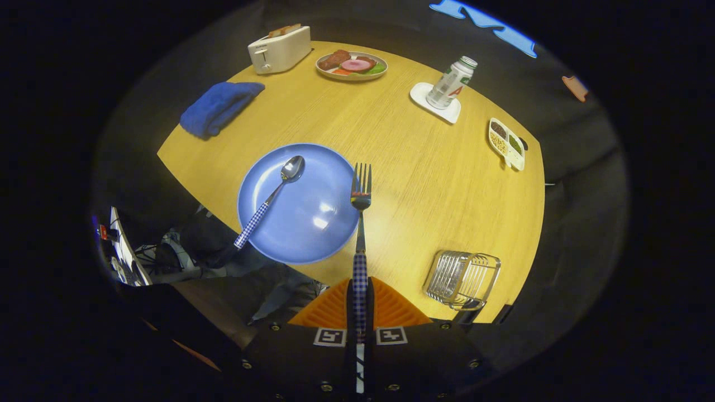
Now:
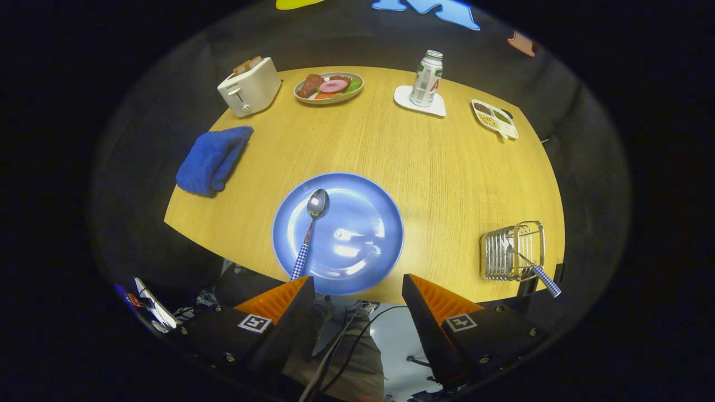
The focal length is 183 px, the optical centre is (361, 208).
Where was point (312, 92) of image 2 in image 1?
[333, 66]
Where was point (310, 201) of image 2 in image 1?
[286, 164]
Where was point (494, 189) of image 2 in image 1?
[472, 208]
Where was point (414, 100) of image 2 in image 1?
[429, 99]
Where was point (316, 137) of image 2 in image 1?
[318, 107]
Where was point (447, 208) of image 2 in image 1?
[414, 211]
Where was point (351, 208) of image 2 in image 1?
[321, 182]
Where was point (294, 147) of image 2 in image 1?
[294, 112]
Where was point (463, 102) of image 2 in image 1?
[481, 117]
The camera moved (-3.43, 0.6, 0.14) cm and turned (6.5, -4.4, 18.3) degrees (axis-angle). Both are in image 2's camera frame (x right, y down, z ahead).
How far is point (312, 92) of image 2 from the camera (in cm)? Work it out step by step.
Match in image 1: (333, 66)
Lens distortion: too large to triangulate
Estimated depth ≈ 41.0 cm
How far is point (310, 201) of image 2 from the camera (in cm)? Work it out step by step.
Match in image 1: (286, 164)
Lens distortion: too large to triangulate
Estimated depth ≈ 28.7 cm
